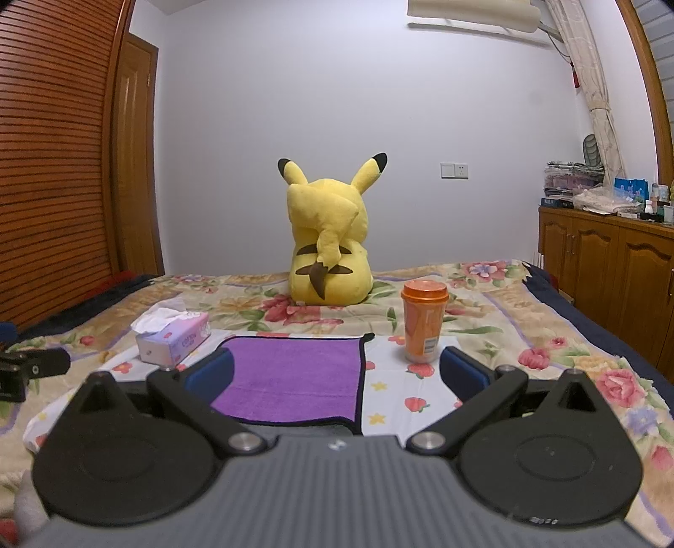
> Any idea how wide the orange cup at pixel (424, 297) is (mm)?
64 mm
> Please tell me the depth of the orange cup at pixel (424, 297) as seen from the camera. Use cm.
48.5 cm
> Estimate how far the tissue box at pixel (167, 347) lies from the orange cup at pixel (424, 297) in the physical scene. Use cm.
45.5 cm
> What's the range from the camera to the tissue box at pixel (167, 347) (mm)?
489 mm
